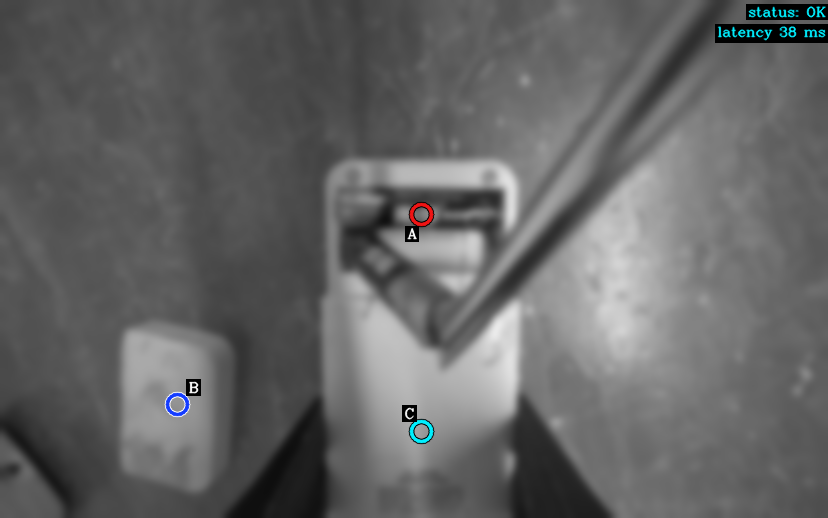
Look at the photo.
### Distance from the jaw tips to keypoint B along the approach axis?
0.4 inches

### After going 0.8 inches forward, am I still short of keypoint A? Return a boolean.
false

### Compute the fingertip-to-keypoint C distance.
0.6 inches

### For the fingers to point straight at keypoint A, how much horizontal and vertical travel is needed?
right: 0.1 inches / up: 2.4 inches

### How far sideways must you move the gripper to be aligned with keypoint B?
left: 3.4 inches

